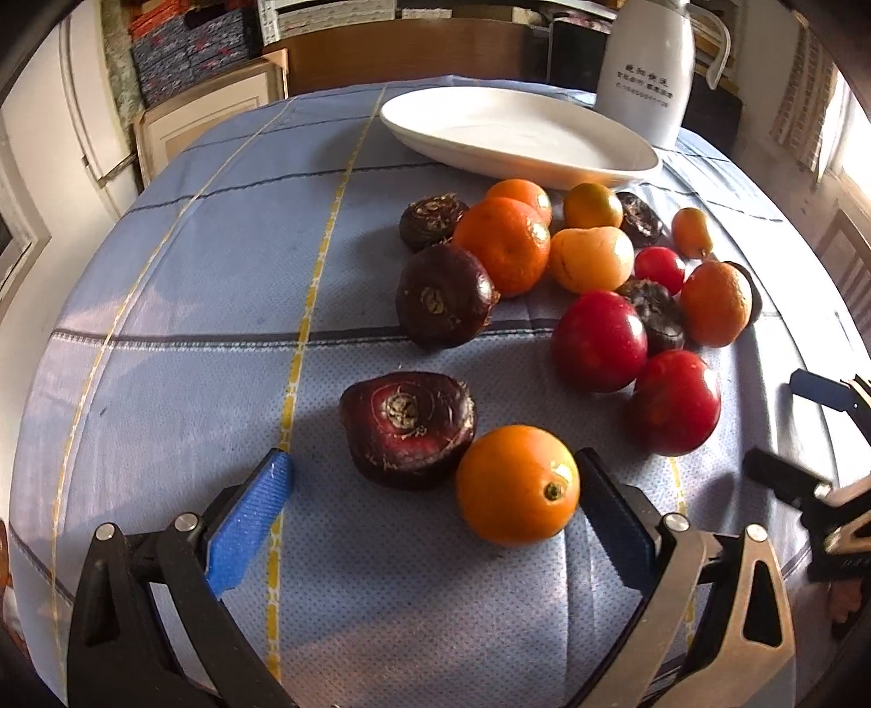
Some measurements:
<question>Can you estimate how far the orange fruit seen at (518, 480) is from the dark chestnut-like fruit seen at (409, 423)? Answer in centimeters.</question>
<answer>3.8 cm</answer>
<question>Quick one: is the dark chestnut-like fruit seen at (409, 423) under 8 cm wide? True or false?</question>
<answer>true</answer>
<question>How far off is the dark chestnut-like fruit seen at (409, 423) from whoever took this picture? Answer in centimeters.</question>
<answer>10.2 cm</answer>
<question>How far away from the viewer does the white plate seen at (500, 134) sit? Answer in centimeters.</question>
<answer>27.0 cm</answer>
